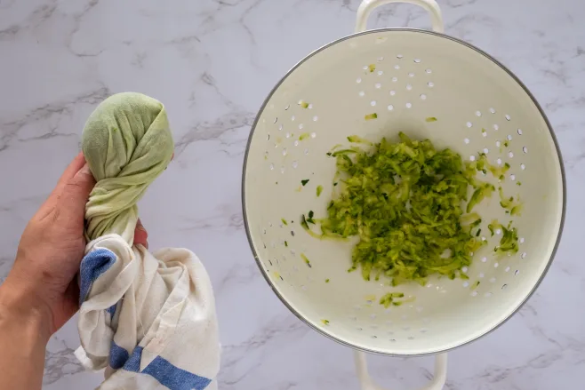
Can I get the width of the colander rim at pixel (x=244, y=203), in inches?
9.8 inches
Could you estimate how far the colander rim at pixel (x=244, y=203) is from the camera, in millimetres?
692 millimetres
